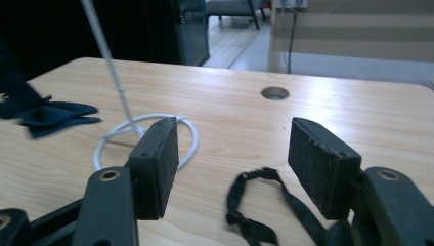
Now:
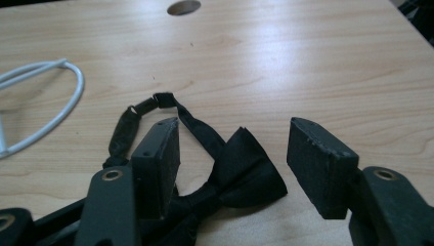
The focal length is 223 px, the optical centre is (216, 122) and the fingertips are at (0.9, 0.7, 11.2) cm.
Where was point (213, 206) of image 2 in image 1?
out of view
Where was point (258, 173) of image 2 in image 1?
out of view
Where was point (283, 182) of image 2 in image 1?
out of view
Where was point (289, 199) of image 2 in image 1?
out of view
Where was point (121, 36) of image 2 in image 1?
[224, 106]
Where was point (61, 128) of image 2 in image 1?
[182, 173]
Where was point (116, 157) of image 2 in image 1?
[234, 210]
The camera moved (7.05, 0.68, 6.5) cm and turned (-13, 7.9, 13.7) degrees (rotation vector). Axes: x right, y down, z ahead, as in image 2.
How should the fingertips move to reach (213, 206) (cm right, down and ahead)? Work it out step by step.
Match in image 1: out of view, so can't triangulate
Depth by eye ~ 12.0 cm
Right of the camera = (x - centre x) * depth / focal length = (213 - 216) * 12.0 / 223 = -0.2 cm
Down from the camera = (y - centre y) * depth / focal length = (206 - 122) * 12.0 / 223 = 4.5 cm
Offset = (right, down, depth) - fingertips = (-0.2, 4.5, 12.0) - (0.9, 0.7, 11.2) = (-1.1, 3.8, 0.8) cm
Between the fingers? no
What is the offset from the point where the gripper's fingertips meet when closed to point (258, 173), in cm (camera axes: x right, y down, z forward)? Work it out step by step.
Match in image 1: out of view, so can't triangulate
Depth by eye ~ 13.1 cm
Right of the camera = (x - centre x) * depth / focal length = (258 - 216) * 13.1 / 223 = 2.5 cm
Down from the camera = (y - centre y) * depth / focal length = (173 - 122) * 13.1 / 223 = 3.0 cm
Offset = (right, down, depth) - fingertips = (2.5, 3.0, 13.1) - (0.9, 0.7, 11.2) = (1.6, 2.3, 1.9) cm
Between the fingers? no
